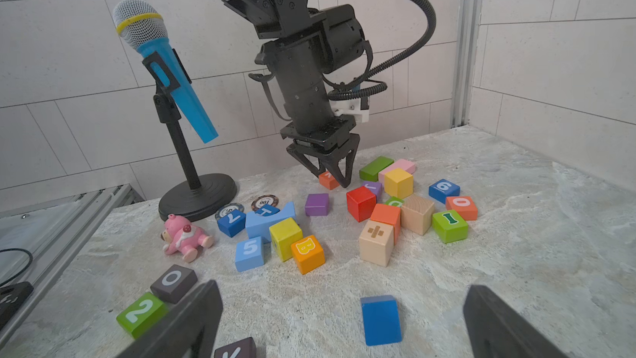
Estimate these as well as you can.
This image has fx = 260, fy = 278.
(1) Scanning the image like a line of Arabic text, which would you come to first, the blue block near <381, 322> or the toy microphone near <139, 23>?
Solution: The blue block.
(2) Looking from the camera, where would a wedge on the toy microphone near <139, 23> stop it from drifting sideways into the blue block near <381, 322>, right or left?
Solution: Right.
